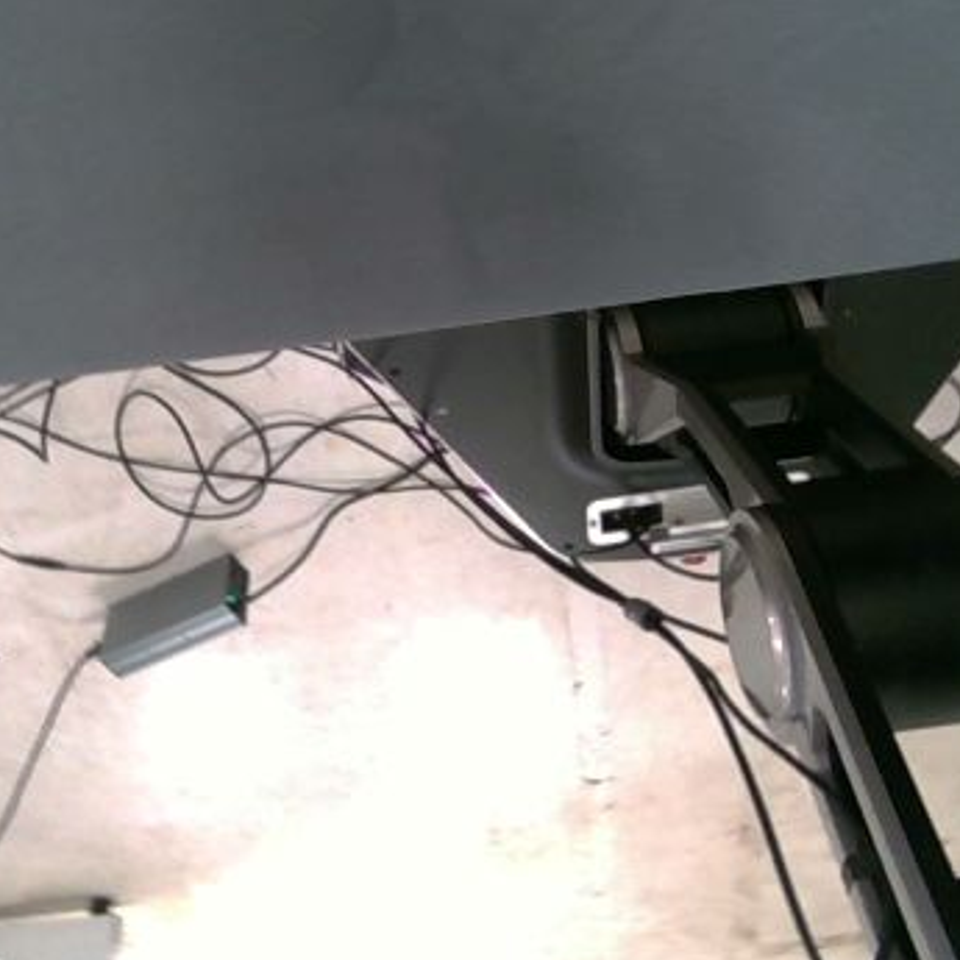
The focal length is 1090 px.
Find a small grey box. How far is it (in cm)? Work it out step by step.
Location: (173, 619)
Edges: (98, 649), (250, 580)
Size in pixels = √((250 - 98)² + (649 - 580)²) = 167 px
True size ≈ 21.7 cm
Depth = focal length × true size / size in pixels = 1090 × 21.7 / 167 = 141.6 cm
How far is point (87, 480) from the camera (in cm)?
131.7
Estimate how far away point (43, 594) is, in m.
1.414
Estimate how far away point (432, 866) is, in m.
1.794
